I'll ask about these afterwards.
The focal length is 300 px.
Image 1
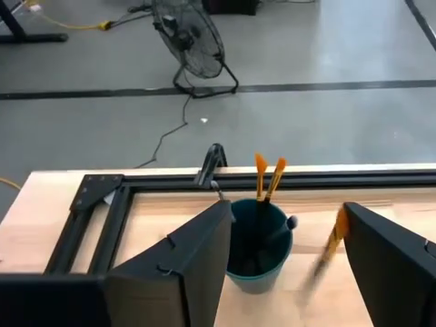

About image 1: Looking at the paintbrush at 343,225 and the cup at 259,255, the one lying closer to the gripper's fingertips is the paintbrush.
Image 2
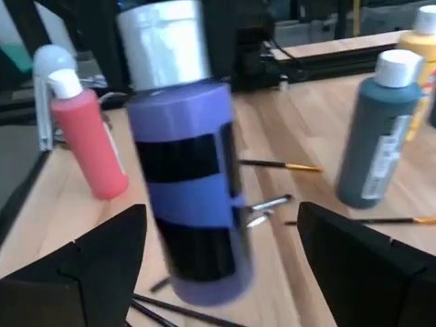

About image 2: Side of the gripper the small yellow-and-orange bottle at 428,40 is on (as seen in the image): right
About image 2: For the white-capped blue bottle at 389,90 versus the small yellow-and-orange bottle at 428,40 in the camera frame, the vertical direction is down.
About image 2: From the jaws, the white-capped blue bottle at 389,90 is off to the right as seen in the photo.
